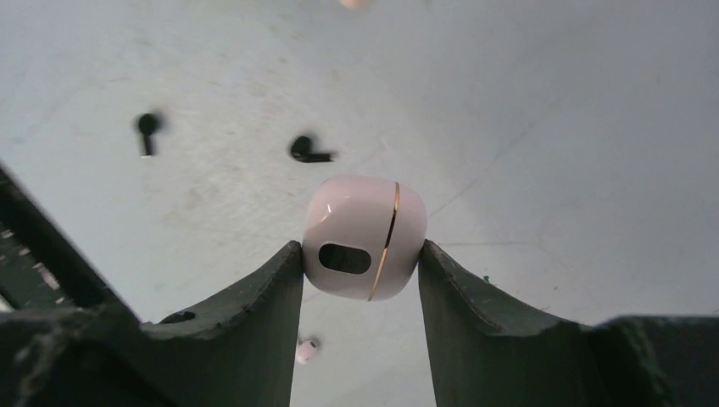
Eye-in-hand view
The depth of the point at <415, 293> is 28.2 centimeters.
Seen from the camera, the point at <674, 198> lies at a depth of 25.9 centimeters.
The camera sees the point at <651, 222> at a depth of 26.3 centimeters.
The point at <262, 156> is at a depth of 26.3 centimeters.
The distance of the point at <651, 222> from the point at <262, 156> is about 28.7 centimeters.
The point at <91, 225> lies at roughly 28.0 centimeters from the camera.
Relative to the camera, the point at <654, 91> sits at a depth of 24.4 centimeters.
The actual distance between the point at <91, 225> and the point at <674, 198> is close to 43.5 centimeters.
